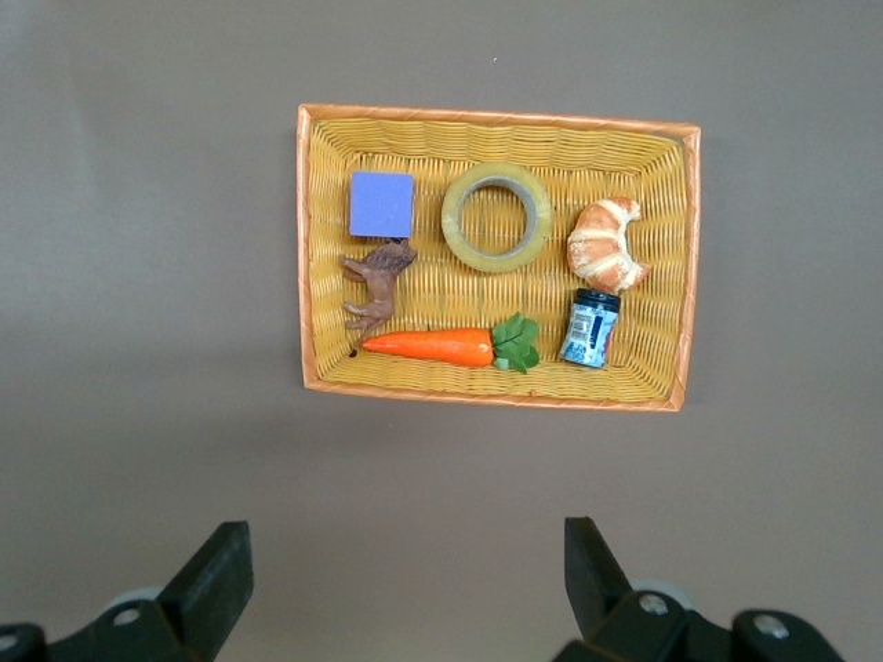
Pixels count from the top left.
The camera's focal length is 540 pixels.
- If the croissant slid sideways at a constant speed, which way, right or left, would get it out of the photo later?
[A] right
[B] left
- B
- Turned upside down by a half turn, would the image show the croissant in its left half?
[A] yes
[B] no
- A
